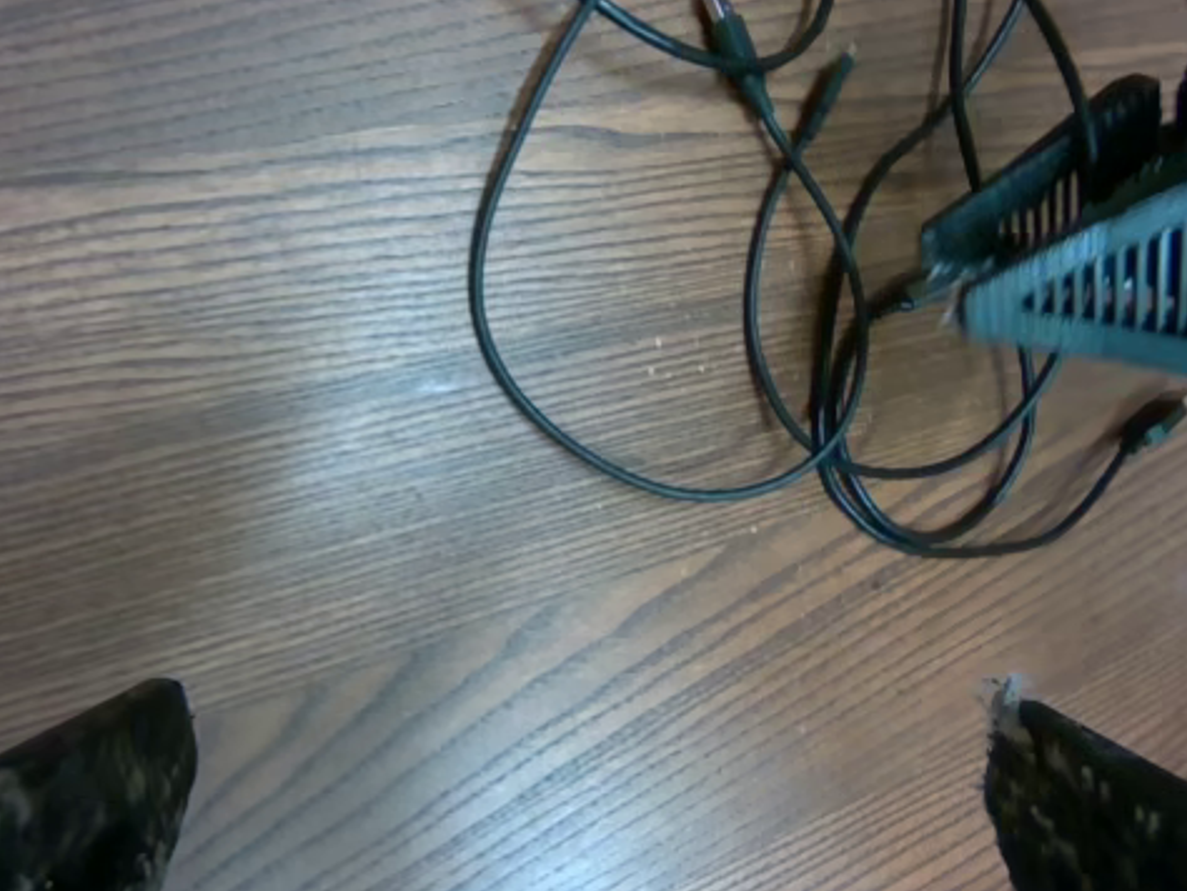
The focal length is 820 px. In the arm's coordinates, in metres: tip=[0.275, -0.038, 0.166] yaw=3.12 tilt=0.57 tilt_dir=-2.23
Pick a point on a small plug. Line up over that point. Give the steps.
Small plug: pixel (1148, 426)
Going straight down, the gripper lands at: (401, 544)
Offset right in the picture ≈ 0.342 m
Offset up in the picture ≈ 0.042 m
Picture right, in the arm's axes = (cos(yaw), sin(yaw)) = (cos(3.12), sin(3.12)) = (-1.000, 0.022)
Picture up, in the arm's axes = (-sin(yaw), cos(yaw)) = (-0.022, -1.000)
Move = offset right × picture right + offset up × picture up = 0.342 × (-1.000, 0.022) + 0.042 × (-0.022, -1.000) = (-0.343, -0.034) m
Goal = tip + move = (0.275, -0.038) + (-0.343, -0.034) = (-0.068, -0.072) m
Distance to move = √((-0.343)² + (-0.034)²) = 0.345 m
Lined up before moving (within 0.02 m)? 0.345 ≥ 0.02, so no
